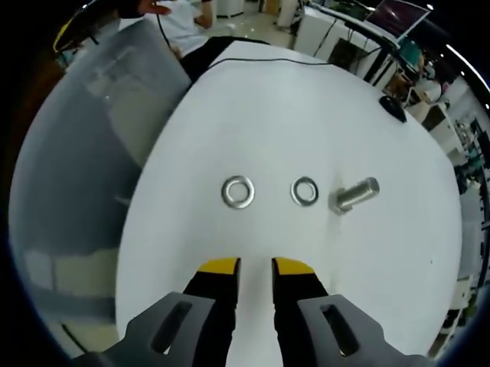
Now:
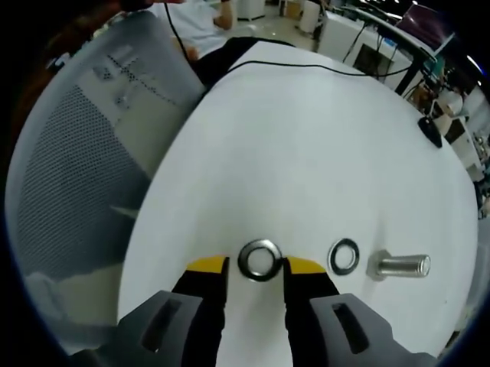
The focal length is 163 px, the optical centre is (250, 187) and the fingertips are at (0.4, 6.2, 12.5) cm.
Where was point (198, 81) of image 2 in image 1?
[185, 77]
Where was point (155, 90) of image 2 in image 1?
[150, 85]
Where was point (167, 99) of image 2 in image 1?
[157, 93]
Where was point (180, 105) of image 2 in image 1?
[168, 98]
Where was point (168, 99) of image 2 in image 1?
[158, 93]
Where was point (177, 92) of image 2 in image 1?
[166, 86]
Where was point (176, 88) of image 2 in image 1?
[167, 83]
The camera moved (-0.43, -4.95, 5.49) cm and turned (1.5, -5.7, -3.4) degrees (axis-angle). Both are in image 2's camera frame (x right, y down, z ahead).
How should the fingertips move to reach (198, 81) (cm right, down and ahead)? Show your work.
Same point in image 1: (185, 77)
Lens distortion: too large to triangulate
Depth by eye ≈ 18.6 cm
Right of the camera ≈ -7.3 cm
Down from the camera ≈ -14.9 cm
Offset = (right, down, depth) − fingertips = (-7.3, -14.9, 18.6) − (0.4, 6.2, 12.5) = (-7.7, -21.1, 6.1) cm
Would closing now pinch that exact spot? no
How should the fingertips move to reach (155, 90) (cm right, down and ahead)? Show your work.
Same point in image 1: (150, 85)
Lens distortion: too large to triangulate
Depth by eye ≈ 14.4 cm
Right of the camera ≈ -11.4 cm
Down from the camera ≈ -11.5 cm
Offset = (right, down, depth) − fingertips = (-11.4, -11.5, 14.4) − (0.4, 6.2, 12.5) = (-11.8, -17.7, 1.9) cm
Would closing now pinch that exact spot? no
